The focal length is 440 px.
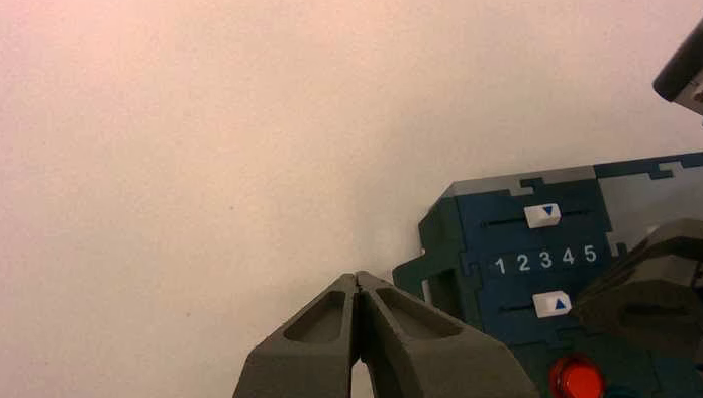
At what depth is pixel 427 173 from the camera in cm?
39.2

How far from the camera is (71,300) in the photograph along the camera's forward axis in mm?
339

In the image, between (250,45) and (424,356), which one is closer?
(424,356)

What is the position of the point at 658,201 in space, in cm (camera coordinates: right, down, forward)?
(20.7, 0.2, 30.6)

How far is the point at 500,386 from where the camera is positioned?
0.236 ft

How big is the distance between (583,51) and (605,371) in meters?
0.308

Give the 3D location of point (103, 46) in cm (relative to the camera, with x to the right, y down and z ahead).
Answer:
(-23.6, -14.5, 40.6)

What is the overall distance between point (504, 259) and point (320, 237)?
15.0cm

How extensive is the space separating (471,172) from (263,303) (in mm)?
213

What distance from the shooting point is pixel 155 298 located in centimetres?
34.5

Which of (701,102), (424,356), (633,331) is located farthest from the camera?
(633,331)

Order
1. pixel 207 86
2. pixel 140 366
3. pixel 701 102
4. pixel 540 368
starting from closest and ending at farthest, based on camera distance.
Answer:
pixel 701 102
pixel 540 368
pixel 140 366
pixel 207 86

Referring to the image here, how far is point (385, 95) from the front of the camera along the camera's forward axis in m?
0.411

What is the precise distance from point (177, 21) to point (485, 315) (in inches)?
14.97

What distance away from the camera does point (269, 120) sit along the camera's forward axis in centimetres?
39.6

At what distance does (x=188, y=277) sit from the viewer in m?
0.352

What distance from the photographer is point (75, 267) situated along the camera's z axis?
1.139 feet

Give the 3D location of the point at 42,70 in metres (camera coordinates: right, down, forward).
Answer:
(-0.289, -0.121, 0.395)

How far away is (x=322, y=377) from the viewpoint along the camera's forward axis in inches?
2.92

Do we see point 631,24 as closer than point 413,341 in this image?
No

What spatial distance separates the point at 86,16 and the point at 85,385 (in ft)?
1.116

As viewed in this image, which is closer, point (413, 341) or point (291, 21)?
point (413, 341)

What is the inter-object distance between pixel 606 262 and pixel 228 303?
27.5 cm
